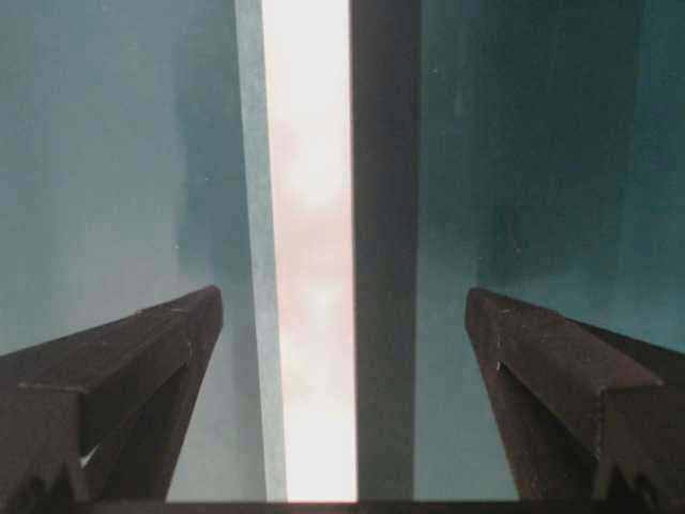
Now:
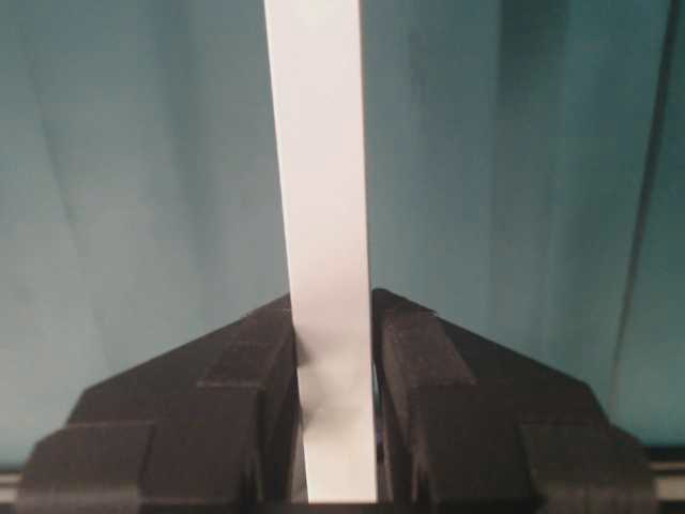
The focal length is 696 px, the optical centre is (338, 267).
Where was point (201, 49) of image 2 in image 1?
[58, 206]
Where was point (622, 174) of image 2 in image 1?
out of view
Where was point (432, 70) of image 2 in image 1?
[546, 262]
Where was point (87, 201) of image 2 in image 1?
out of view
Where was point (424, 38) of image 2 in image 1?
[532, 198]
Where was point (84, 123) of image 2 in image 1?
out of view
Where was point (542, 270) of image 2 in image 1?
out of view
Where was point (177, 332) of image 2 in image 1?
out of view
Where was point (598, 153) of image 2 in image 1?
out of view
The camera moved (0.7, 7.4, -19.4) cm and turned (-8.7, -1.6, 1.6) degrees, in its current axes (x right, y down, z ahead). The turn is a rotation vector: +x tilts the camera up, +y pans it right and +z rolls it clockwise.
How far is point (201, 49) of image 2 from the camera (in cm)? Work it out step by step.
In image 1: (58, 206)
Lens distortion: small
Without the rotation = (58, 206) rotated by (8.7, 1.6, -1.6) degrees = (71, 106)
Parallax in x = 71 - 201 = -130 px
Pixels from centre = 71 - 338 = -267 px
Depth = (focal length * move right - pixels from centre * move ahead) / parallax = (696 * 0.7 - (-267) * (-19.4)) / (-130) = (487.2 - 5179.8) / (-130) = -4692.6 / (-130) = 36.1 cm
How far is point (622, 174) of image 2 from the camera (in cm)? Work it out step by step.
In image 1: out of view, so can't triangulate
Depth ≈ 38.1 cm
